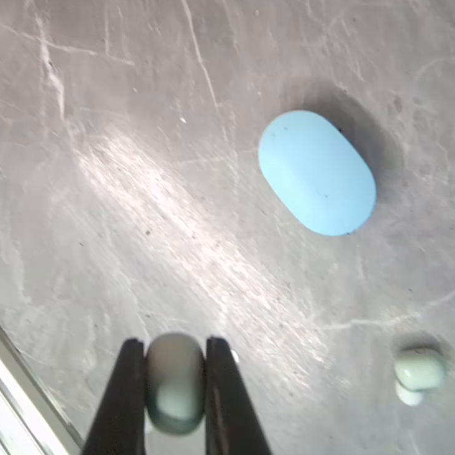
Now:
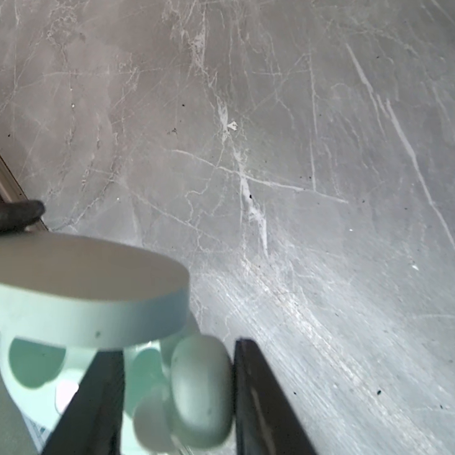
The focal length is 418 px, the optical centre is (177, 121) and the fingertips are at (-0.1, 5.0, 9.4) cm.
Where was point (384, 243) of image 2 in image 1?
[161, 100]
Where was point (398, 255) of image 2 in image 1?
[171, 110]
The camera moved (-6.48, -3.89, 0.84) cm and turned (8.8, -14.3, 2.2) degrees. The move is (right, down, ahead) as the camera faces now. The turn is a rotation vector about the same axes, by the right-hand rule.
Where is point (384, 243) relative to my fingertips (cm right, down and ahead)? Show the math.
In image 1: (161, 100)
Lens distortion: small
Without the rotation = (161, 100) rotated by (-8.8, 14.3, -2.2) degrees = (267, 164)
Parallax in x = 267 - 384 = -117 px
Pixels from centre = 267 - 177 = 90 px
Depth = (focal length * move right - pixels from centre * move ahead) / parallax = (418 * (-6.48) - 90 * 0.84) / (-117) = (-2708.64 - 75.6) / (-117) = -2784.24 / (-117) = 23.8 cm
Right of the camera: about 11.8 cm
Down from the camera: about 6.5 cm
Offset = (right, down, depth) - fingertips = (11.8, 6.5, 23.8) - (-0.1, 5.0, 9.4) = (11.9, 1.5, 14.4) cm
If I closed now, would that point be between the fingertips? no
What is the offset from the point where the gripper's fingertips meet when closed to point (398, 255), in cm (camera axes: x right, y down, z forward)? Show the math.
In image 1: (171, 110)
Lens distortion: small
Without the rotation = (171, 110) rotated by (-8.8, 14.3, -2.2) degrees = (279, 174)
Parallax in x = 279 - 398 = -119 px
Pixels from centre = 279 - 177 = 102 px
Depth = (focal length * move right - pixels from centre * move ahead) / parallax = (418 * (-6.48) - 102 * 0.84) / (-119) = (-2708.64 - 85.68) / (-119) = -2794.32 / (-119) = 23.5 cm
Right of the camera: about 12.5 cm
Down from the camera: about 7.1 cm
Offset = (right, down, depth) - fingertips = (12.5, 7.1, 23.5) - (-0.1, 5.0, 9.4) = (12.6, 2.1, 14.1) cm
If I closed now, would that point be between the fingertips? no
